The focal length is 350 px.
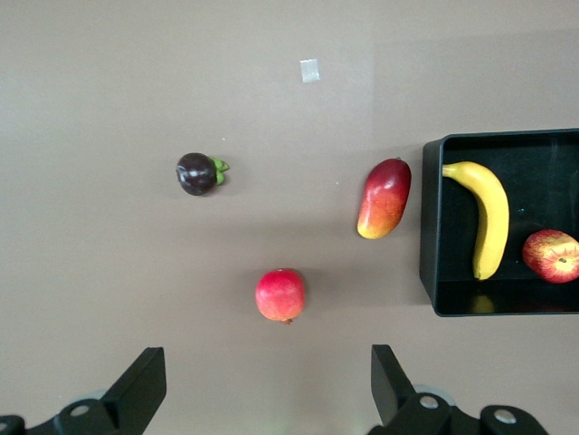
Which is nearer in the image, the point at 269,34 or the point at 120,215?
the point at 269,34

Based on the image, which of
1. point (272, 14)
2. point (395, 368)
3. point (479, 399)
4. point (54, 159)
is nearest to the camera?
point (395, 368)

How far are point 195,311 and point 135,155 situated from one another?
27.4cm

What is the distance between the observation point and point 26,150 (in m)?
0.552

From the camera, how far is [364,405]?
24.47 inches

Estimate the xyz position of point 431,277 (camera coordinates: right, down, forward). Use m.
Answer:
(0.191, 0.077, 0.479)

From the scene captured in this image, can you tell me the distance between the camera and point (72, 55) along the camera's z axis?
517mm

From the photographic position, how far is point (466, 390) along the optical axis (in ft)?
1.982

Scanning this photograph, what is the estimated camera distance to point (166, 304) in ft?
1.967

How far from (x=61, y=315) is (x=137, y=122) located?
0.370 meters

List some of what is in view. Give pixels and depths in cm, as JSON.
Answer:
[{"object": "box", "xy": [430, 227], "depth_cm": 48.8}, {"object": "apple", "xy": [551, 256], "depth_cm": 48.5}]

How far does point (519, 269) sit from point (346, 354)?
1.031 feet

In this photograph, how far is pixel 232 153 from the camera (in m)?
0.536

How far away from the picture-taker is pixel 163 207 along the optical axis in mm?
562

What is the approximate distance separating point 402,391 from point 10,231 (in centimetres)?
69.5

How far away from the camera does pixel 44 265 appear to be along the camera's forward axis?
23.42 inches

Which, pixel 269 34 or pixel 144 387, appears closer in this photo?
pixel 144 387

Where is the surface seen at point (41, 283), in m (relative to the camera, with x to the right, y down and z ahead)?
(-0.436, 0.107, 0.603)
